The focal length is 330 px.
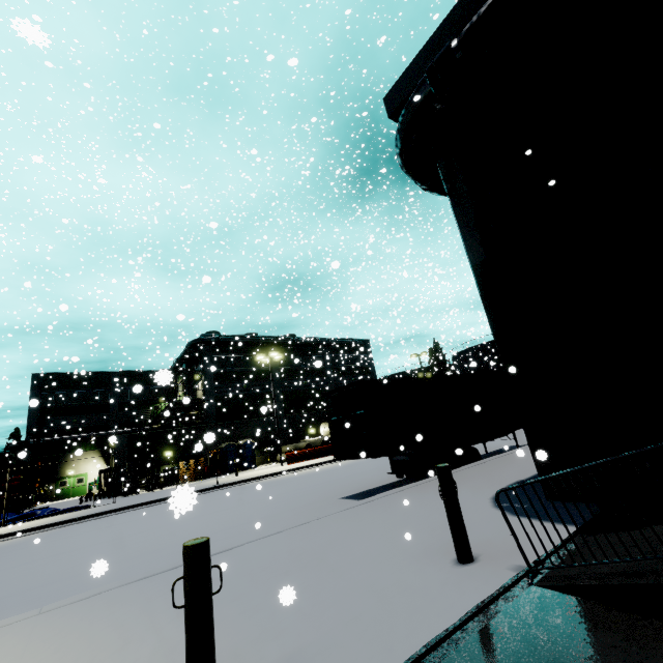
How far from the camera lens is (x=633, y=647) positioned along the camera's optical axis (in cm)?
249

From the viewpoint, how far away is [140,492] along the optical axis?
28766 millimetres

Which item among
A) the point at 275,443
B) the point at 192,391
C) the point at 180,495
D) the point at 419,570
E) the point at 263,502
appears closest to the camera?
the point at 180,495

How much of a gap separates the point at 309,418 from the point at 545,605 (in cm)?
3949

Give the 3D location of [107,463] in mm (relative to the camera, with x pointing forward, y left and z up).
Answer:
(41656, 28183, -16597)

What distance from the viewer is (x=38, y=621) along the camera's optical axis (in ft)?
15.5

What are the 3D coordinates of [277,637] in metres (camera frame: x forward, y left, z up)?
(3.30, 0.54, -3.05)

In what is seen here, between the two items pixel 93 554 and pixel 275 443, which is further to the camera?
pixel 275 443

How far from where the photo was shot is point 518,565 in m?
3.89

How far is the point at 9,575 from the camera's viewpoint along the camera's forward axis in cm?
873

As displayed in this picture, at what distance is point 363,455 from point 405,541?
13.0 ft

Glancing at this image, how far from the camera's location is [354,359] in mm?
49000

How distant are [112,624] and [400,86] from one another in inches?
483

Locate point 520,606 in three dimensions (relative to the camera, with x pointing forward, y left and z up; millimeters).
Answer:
(3230, -1842, -2680)

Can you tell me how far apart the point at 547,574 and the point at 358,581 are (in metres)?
2.17

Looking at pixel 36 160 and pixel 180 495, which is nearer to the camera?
pixel 180 495

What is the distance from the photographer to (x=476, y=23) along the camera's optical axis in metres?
6.40

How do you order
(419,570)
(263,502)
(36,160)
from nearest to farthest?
(419,570) → (36,160) → (263,502)

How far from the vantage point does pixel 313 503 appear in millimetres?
11188

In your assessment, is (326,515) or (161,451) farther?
(161,451)

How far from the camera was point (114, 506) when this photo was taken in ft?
63.6

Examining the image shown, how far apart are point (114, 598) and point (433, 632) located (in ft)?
16.2

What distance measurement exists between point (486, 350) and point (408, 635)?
5736 centimetres
